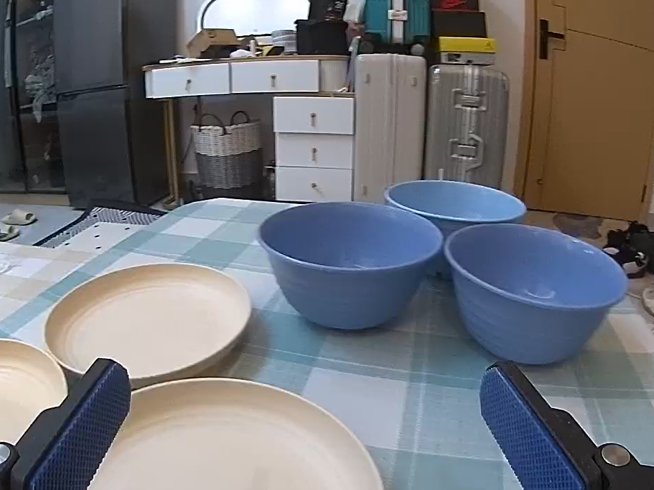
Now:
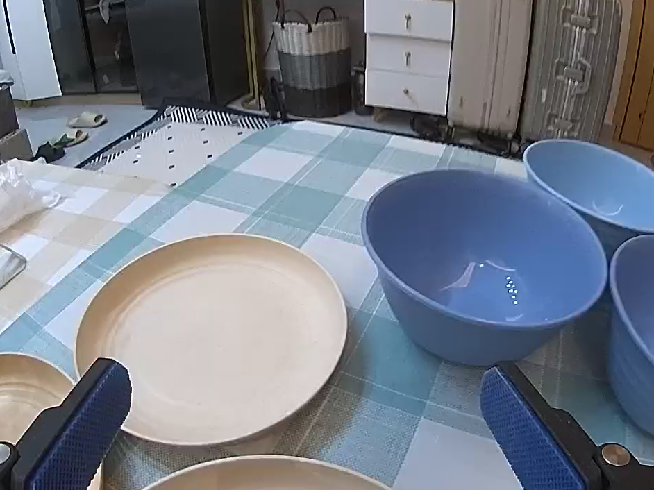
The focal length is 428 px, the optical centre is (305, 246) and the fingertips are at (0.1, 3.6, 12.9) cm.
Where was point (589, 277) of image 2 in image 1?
[431, 251]
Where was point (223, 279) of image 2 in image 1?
[157, 292]
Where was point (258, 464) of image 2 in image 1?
[191, 387]
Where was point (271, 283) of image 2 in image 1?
[192, 296]
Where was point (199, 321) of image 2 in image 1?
[139, 318]
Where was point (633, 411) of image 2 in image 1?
[499, 350]
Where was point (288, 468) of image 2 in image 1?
[216, 389]
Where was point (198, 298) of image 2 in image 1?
[138, 304]
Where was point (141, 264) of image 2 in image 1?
[92, 285]
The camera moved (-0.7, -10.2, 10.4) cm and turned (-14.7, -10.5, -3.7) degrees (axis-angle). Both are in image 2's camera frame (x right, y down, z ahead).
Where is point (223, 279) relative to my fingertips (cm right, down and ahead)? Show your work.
In image 1: (157, 292)
Lens distortion: small
Without the rotation = (157, 292) rotated by (14.7, 10.5, 3.7) degrees = (241, 175)
Disparity in y = 175 - 279 = -104 px
Pixels from centre = 175 - 246 = -71 px
Depth = (focal length * move down - pixels from centre * move ahead) / disparity = (428 * (-10.2) - (-71) * 10.4) / (-104) = (-4365.6 - (-738.4)) / (-104) = -3627.2 / (-104) = 34.9 cm
Right of the camera = (x - centre x) * depth / focal length = (223 - 305) * 34.9 / 428 = -6.7 cm
Down from the camera = (y - centre y) * depth / focal length = (279 - 246) * 34.9 / 428 = 2.7 cm
From the fingertips = (right, down, depth) - fingertips = (-6.7, 2.7, 34.9) - (0.1, 3.6, 12.9) = (-6.8, -0.9, 22.0) cm
Would closing now pinch that exact spot? no
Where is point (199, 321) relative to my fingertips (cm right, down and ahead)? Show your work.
In image 1: (139, 318)
Lens distortion: small
Without the rotation = (139, 318) rotated by (14.7, 10.5, 3.7) degrees = (225, 199)
Disparity in y = 199 - 321 = -122 px
Pixels from centre = 199 - 246 = -47 px
Depth = (focal length * move down - pixels from centre * move ahead) / disparity = (428 * (-10.2) - (-47) * 10.4) / (-122) = (-4365.6 - (-488.8)) / (-122) = -3876.8 / (-122) = 31.8 cm
Right of the camera: about -8.2 cm
Down from the camera: about 5.8 cm
From the fingertips = (right, down, depth) - fingertips = (-8.2, 5.8, 31.8) - (0.1, 3.6, 12.9) = (-8.3, 2.2, 18.9) cm
Would closing now pinch that exact spot? no
